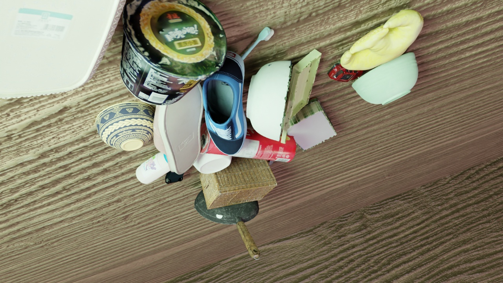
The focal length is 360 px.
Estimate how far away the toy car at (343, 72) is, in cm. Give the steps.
Opposite edges: (332, 66), (360, 76)
Physical size parallel to the image plane ≈ 6.6 cm
Size in the image = √((360 - 332)² + (76 - 66)²) = 30 px
Distance = focal length · physical size / size in the image = 360 · 6.6 / 30 = 79.2 cm
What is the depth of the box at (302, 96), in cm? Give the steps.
Opposite edges: (308, 53), (284, 143)
Physical size parallel to the image plane ≈ 19.6 cm
Size in the image = √((308 - 284)² + (143 - 53)²) = 93 px
Distance = focal length · physical size / size in the image = 360 · 19.6 / 93 = 75.9 cm
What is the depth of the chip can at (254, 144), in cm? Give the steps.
Opposite edges: (201, 138), (296, 148)
Physical size parallel to the image plane ≈ 22.5 cm
Size in the image = √((296 - 201)² + (148 - 138)²) = 96 px
Distance = focal length · physical size / size in the image = 360 · 22.5 / 96 = 84.4 cm
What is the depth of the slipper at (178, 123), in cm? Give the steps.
Opposite edges: (186, 93), (181, 174)
Physical size parallel to the image plane ≈ 15.7 cm
Size in the image = √((186 - 181)² + (174 - 93)²) = 81 px
Distance = focal length · physical size / size in the image = 360 · 15.7 / 81 = 69.8 cm
